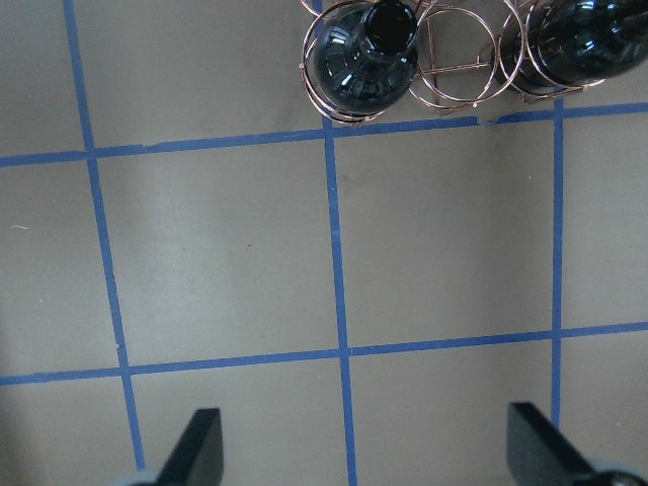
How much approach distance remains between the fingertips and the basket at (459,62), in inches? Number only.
13.0
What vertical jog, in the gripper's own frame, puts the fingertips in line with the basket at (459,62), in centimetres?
up 21.0
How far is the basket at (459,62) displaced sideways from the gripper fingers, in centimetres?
right 12.0
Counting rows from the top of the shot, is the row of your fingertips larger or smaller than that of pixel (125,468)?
smaller
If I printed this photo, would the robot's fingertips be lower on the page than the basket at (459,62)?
yes
